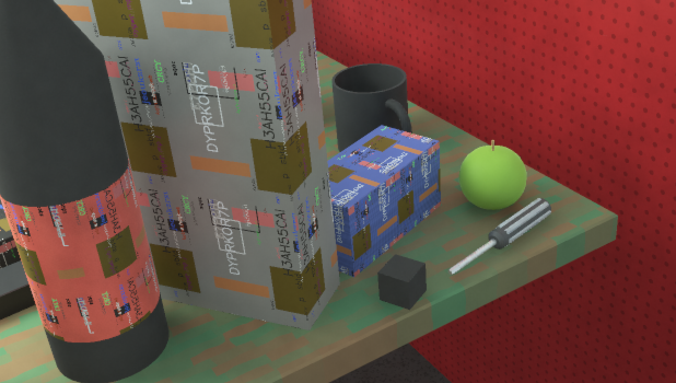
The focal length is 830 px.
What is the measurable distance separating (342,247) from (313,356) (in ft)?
0.347

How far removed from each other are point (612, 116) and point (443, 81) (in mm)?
340

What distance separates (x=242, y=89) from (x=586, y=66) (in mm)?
590

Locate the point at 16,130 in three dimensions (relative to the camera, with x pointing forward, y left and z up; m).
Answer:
(0.512, 0.197, 0.037)

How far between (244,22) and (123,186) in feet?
0.466

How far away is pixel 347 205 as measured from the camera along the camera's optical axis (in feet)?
2.206

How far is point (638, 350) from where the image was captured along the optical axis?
1105mm

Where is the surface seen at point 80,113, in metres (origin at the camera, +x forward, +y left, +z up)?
(0.522, 0.162, 0.049)

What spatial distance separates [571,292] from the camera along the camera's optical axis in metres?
1.187

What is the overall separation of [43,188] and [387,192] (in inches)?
11.41

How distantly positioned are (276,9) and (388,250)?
0.280 m

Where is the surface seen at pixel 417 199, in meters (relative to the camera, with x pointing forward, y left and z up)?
(0.752, -0.072, -0.007)

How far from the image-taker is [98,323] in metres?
0.592

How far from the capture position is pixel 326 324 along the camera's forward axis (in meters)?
0.656

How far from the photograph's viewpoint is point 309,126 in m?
0.597

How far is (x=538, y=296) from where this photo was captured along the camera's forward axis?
125.9 centimetres

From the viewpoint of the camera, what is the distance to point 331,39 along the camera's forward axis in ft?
5.110

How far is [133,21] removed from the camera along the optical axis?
56.3 cm
